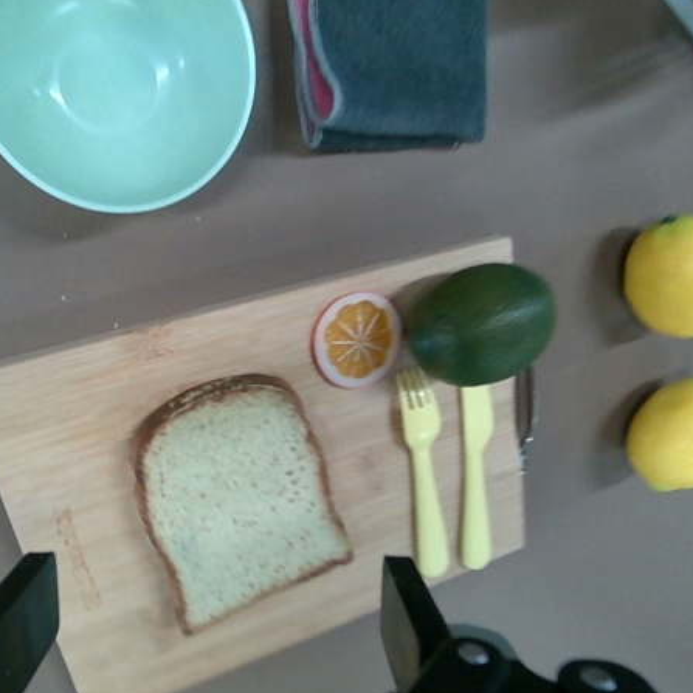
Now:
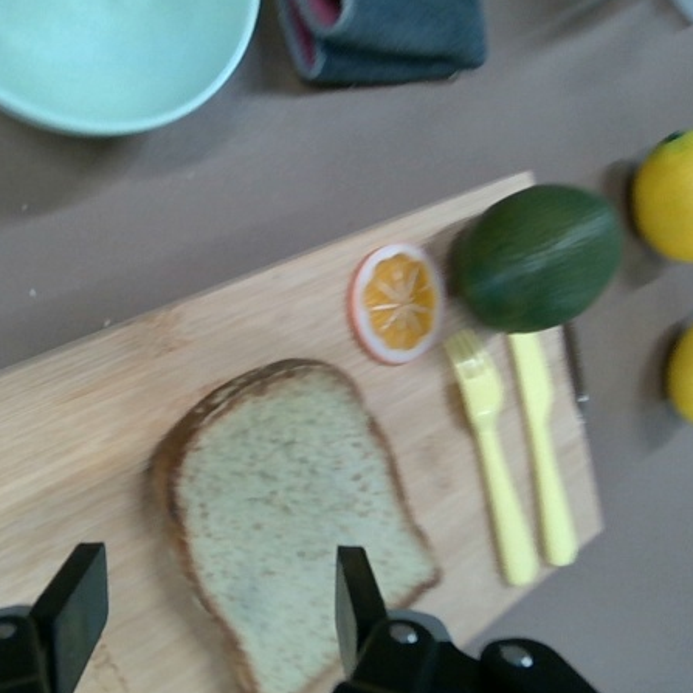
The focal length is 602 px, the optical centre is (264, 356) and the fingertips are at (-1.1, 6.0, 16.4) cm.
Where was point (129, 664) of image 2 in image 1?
[98, 570]
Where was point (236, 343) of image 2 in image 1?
[212, 356]
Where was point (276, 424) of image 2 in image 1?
[228, 424]
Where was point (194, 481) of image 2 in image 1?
[157, 456]
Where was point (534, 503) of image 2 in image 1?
[459, 514]
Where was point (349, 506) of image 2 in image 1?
[280, 492]
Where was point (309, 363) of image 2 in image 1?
[264, 381]
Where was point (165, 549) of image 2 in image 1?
[132, 498]
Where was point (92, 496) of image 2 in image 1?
[86, 451]
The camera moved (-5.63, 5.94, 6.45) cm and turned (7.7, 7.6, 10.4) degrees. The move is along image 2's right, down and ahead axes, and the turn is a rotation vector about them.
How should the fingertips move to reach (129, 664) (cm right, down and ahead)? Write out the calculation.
Match in image 1: (98, 570)
Lens distortion: small
Corrected for the turn = (98, 570) rotated by (-7.7, -7.6, -10.4) degrees = (49, 716)
Parallax in x = 49 - 129 = -80 px
Pixels from centre = 49 - 264 = -215 px
Depth = (focal length * move right - pixels from centre * move ahead) / parallax = (602 * (-5.63) - (-215) * 6.45) / (-80) = (-3389.26 - (-1386.75)) / (-80) = -2002.51 / (-80) = 25.0 cm
Right of the camera = (x - centre x) * depth / focal length = (129 - 264) * 25.0 / 602 = -5.6 cm
Down from the camera = (y - centre y) * depth / focal length = (664 - 356) * 25.0 / 602 = 12.8 cm
Offset = (right, down, depth) - fingertips = (-5.6, 12.8, 25.0) - (-1.1, 6.0, 16.4) = (-4.5, 6.8, 8.6) cm
Between the fingers? no
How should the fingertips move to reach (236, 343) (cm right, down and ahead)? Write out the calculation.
Match in image 1: (212, 356)
Lens distortion: small
Corrected for the turn = (212, 356) rotated by (-7.7, -7.6, -10.4) degrees = (138, 455)
Parallax in y = 455 - 343 = 112 px
Pixels from centre = 455 - 356 = 99 px
Depth = (focal length * move down - pixels from centre * move ahead) / parallax = (602 * 5.94 - 99 * 6.45) / 112 = (3575.88 - 638.55) / 112 = 2937.33 / 112 = 26.2 cm
Right of the camera = (x - centre x) * depth / focal length = (236 - 264) * 26.2 / 602 = -1.2 cm
Down from the camera = (y - centre y) * depth / focal length = (343 - 356) * 26.2 / 602 = -0.6 cm
Offset = (right, down, depth) - fingertips = (-1.2, -0.6, 26.2) - (-1.1, 6.0, 16.4) = (-0.1, -6.6, 9.8) cm
Between the fingers? no
